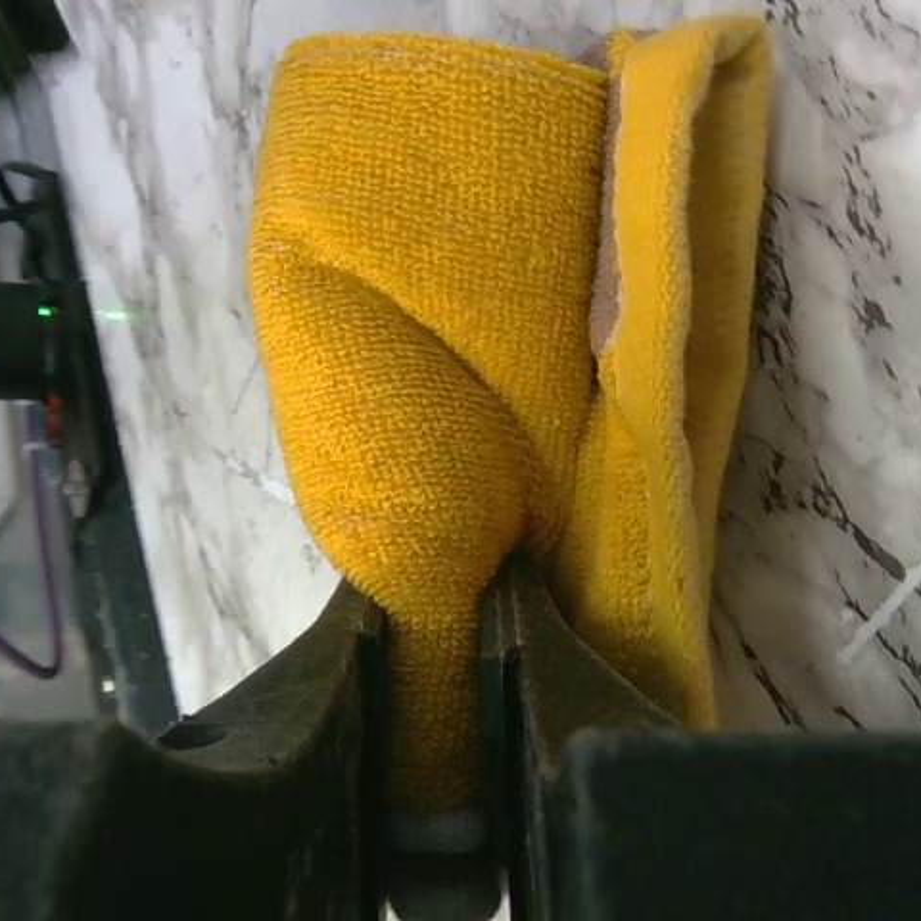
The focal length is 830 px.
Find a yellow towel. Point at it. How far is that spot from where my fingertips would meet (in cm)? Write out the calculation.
Where the fingertips would meet: at (451, 569), depth ≈ 14.9 cm
Yellow towel: at (503, 321), depth ≈ 11.8 cm
Ahead = object depth - fingertip depth = 11.8 - 14.9 = -3.1 cm
Right of the fingertips ≈ 0.9 cm
Down from the fingertips ≈ -3.9 cm
Distance = √(ahead² + right² + down²) = √((-3.1)² + 0.9² + (-3.9)²) = 5.1 cm
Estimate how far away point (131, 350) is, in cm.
36.7
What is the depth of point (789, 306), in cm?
11.9
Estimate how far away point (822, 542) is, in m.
0.12
